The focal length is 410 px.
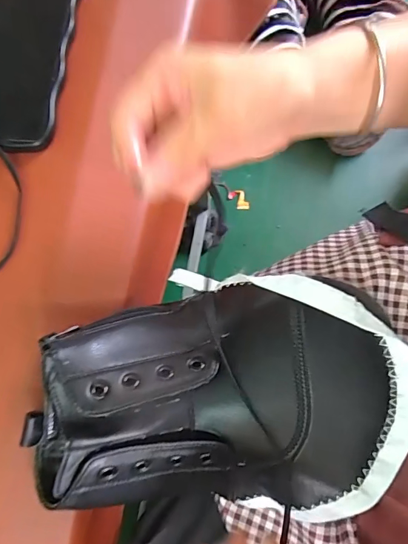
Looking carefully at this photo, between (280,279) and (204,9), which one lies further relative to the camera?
(204,9)

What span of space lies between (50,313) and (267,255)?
0.88m

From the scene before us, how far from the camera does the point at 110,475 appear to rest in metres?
0.22

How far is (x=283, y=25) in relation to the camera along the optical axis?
3.259ft

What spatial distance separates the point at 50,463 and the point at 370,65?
11.67 inches

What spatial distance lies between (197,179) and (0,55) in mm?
209

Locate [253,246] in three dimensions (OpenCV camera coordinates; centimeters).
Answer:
(12.8, -6.5, 109.2)

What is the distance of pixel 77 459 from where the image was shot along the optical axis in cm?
21.5

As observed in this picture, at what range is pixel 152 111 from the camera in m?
0.20

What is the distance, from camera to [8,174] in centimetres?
29.7

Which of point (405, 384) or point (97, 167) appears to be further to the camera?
point (97, 167)

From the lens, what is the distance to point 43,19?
329 mm

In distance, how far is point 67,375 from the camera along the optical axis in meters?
0.23

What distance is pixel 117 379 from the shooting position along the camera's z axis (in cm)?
23.6

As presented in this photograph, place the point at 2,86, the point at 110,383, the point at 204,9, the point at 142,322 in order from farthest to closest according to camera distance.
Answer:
the point at 204,9, the point at 2,86, the point at 142,322, the point at 110,383

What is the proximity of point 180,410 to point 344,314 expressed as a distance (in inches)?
4.54

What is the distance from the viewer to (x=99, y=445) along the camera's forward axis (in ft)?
0.72

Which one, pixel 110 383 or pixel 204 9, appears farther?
pixel 204 9

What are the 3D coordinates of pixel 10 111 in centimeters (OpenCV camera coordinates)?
(-14.4, -11.9, 30.3)

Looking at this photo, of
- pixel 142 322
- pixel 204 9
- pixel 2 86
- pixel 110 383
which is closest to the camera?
pixel 110 383

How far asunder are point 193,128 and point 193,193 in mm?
51

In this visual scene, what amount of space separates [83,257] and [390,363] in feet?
0.70

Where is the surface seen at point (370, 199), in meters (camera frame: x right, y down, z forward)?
(0.400, -0.174, 1.021)
